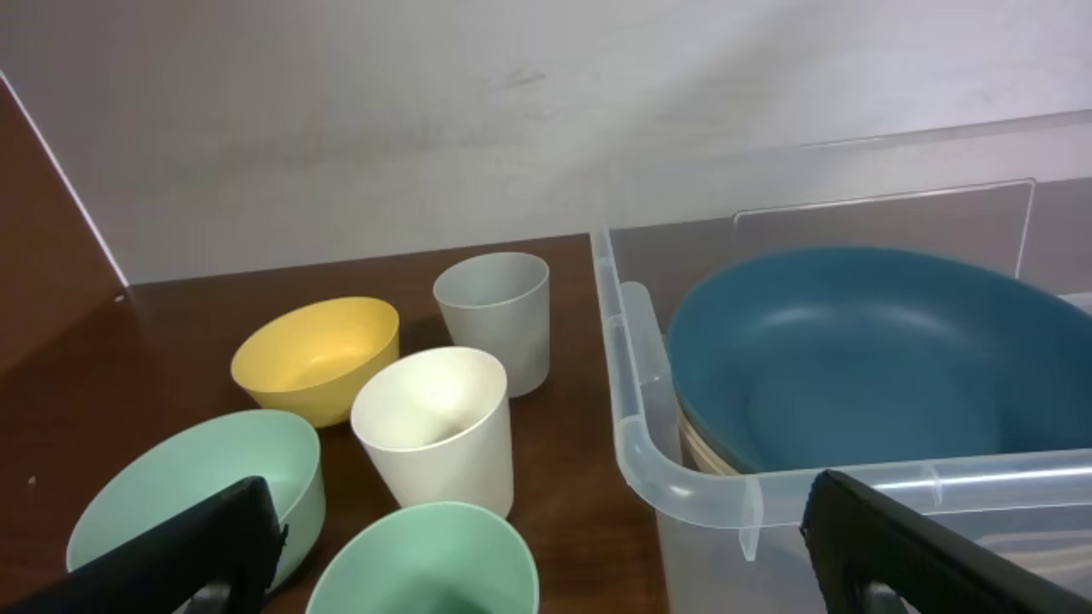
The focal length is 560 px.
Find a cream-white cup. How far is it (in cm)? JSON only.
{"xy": [430, 408], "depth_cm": 31.1}
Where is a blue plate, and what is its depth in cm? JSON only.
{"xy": [862, 355], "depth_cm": 32.8}
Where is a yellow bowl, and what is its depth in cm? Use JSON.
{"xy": [304, 364], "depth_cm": 44.6}
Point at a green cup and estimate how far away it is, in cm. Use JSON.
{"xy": [437, 561], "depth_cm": 21.6}
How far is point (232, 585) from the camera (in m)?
0.08
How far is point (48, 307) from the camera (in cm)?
56.9
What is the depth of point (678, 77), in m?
0.54
